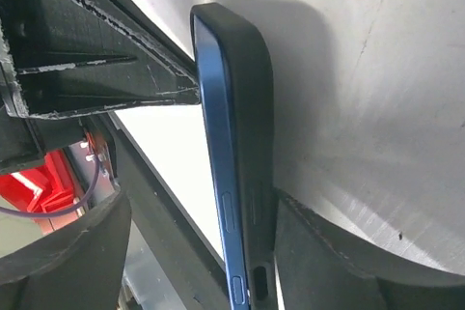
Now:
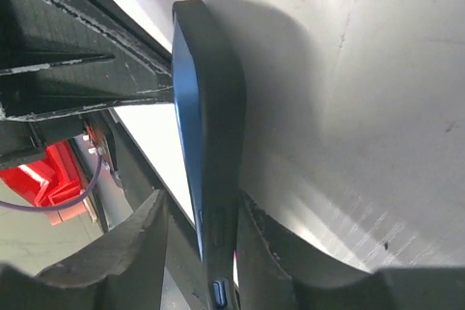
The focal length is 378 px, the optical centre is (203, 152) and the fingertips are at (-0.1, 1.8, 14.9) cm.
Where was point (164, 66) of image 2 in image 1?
[184, 68]
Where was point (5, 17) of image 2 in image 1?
[34, 18]
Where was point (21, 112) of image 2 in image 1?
[44, 110]
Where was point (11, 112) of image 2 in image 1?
[34, 110]
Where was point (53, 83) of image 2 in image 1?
[75, 83]
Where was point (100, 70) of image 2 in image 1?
[122, 72]
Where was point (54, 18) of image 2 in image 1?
[81, 20]
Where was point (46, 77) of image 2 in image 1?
[69, 77]
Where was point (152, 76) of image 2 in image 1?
[172, 78]
